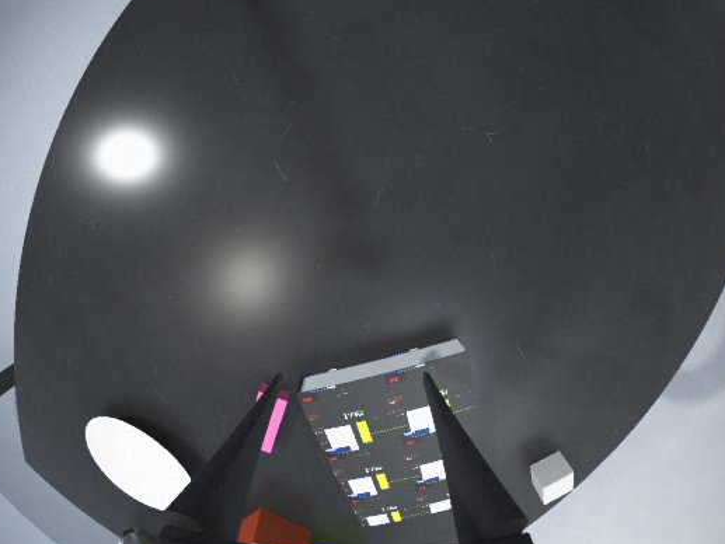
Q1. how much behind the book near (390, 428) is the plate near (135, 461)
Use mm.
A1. Around 41 millimeters, I think.

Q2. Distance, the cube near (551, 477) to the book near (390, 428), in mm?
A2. Just about 227 millimeters.

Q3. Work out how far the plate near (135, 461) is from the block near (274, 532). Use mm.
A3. About 203 millimeters.

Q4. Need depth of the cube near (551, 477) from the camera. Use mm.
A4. Estimated at 280 millimeters.

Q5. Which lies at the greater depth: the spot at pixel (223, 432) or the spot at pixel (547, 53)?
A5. the spot at pixel (223, 432)

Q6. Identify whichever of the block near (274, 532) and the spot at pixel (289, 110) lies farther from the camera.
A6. the block near (274, 532)

